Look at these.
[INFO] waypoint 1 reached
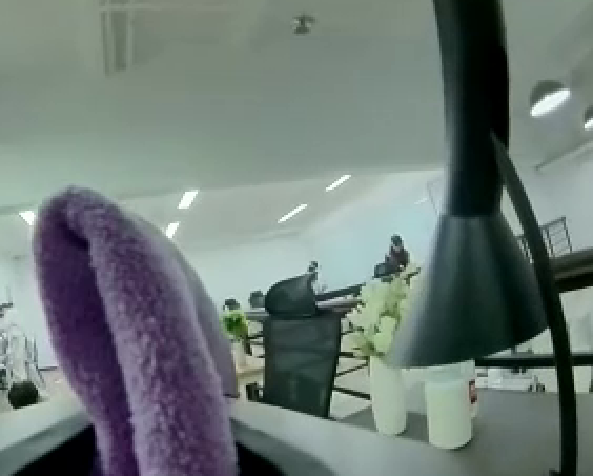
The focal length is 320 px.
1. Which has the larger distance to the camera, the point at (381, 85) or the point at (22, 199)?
the point at (381, 85)
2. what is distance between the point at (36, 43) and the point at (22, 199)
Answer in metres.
around 1.39 m
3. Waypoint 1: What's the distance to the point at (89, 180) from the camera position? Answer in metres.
around 2.22 m
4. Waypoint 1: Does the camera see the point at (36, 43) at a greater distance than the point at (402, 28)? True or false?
false
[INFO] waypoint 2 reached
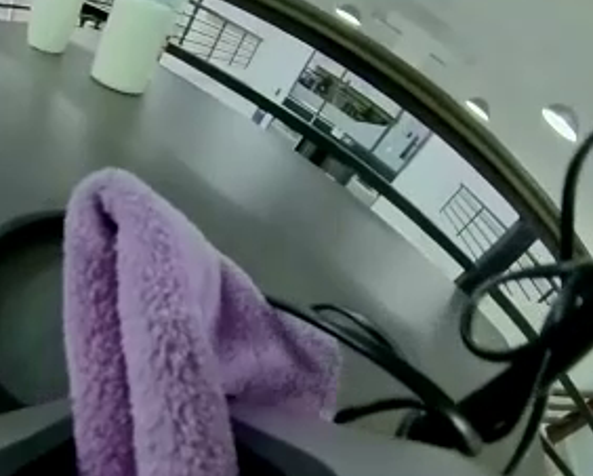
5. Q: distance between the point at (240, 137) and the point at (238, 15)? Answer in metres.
around 5.96 m
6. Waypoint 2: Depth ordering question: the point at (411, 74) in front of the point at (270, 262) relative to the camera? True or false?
false
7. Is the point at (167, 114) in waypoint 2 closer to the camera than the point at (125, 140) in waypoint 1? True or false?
true
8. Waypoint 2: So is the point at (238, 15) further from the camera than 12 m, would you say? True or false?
false
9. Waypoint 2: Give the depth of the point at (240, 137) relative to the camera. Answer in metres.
around 0.50 m
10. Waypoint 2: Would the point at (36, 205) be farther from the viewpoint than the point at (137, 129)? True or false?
false
